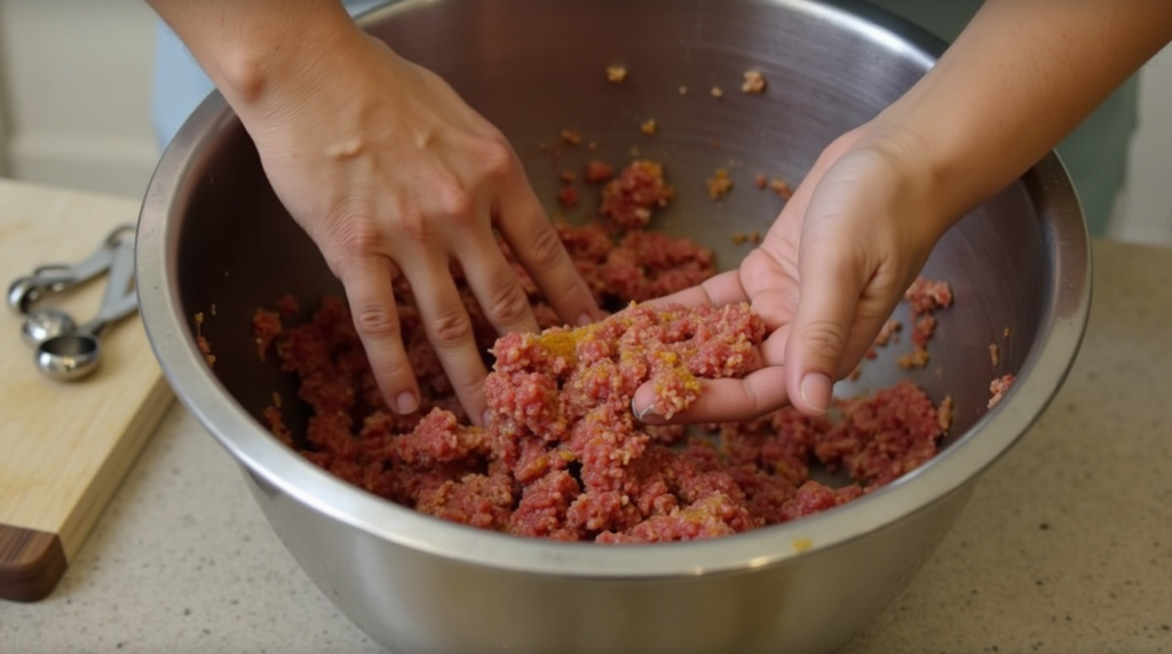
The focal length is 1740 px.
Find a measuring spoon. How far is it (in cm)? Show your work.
Location: (88, 335)
Edge pixels: (54, 379), (134, 245)
Apparent size = √((134 - 54)² + (379 - 245)²) = 156 px
Actual size ≈ 6.5 cm
Distance from the camera = focal length · actual size / apparent size = 1740 · 6.5 / 156 = 72.5 cm
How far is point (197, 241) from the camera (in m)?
0.626
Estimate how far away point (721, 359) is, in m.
0.629
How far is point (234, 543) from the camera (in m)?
0.686
